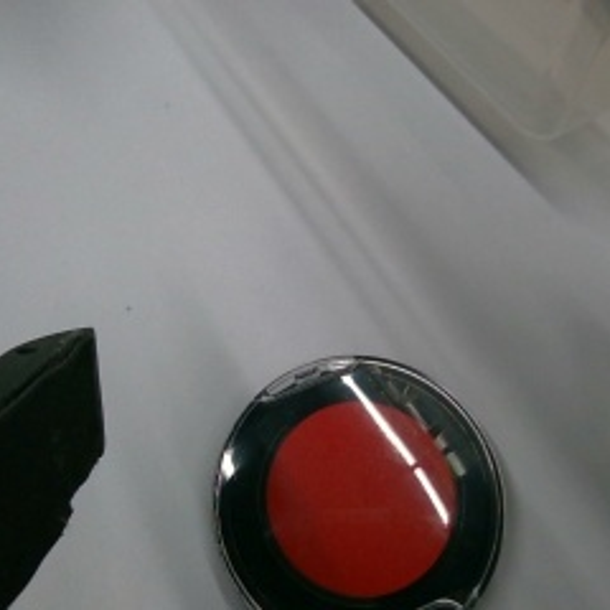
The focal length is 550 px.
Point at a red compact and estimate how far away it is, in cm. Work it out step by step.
Location: (357, 494)
Edge pixels: (217, 484), (499, 484)
Size in the image = 499 − 217 = 282 px
True size ≈ 6.1 cm
Distance = focal length × true size ÷ size in the image = 550 × 6.1 ÷ 282 = 11.9 cm
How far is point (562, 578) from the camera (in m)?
0.12
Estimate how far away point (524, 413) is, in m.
0.13
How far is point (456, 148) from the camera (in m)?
0.17
